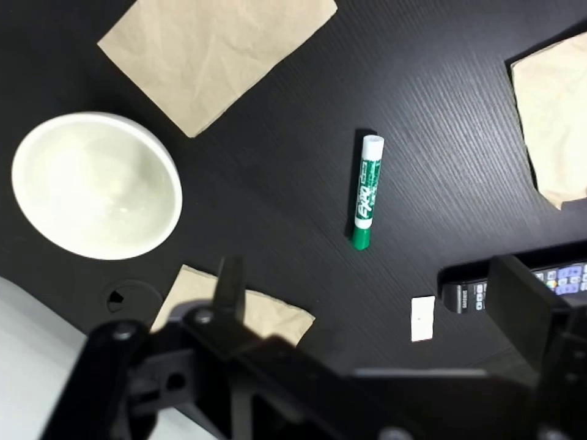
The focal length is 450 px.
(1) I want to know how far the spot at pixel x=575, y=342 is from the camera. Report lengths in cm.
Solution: 9.9 centimetres
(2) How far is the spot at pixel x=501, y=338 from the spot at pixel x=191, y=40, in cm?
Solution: 50.6 centimetres
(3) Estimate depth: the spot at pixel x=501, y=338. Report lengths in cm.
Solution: 57.9 centimetres
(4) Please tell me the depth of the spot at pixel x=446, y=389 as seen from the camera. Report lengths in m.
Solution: 0.092 metres
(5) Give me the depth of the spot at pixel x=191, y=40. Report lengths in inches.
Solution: 14.1 inches
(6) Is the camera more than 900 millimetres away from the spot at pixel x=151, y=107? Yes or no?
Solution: no
